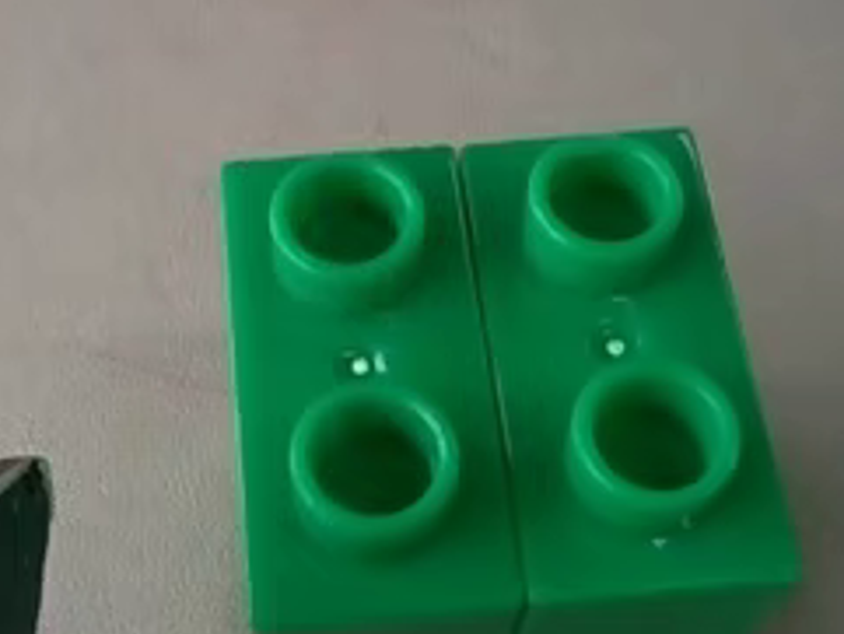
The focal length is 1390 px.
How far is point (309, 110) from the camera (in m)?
0.131
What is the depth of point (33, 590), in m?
0.104
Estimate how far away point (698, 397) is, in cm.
8.2
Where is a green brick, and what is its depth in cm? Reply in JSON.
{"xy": [656, 520], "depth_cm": 7.9}
